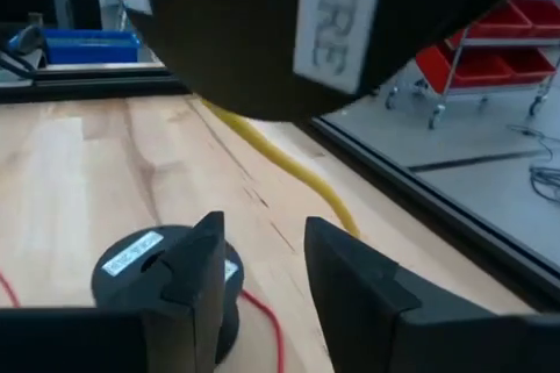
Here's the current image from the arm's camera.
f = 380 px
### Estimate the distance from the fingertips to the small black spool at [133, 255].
Estimated at 9.2 cm.

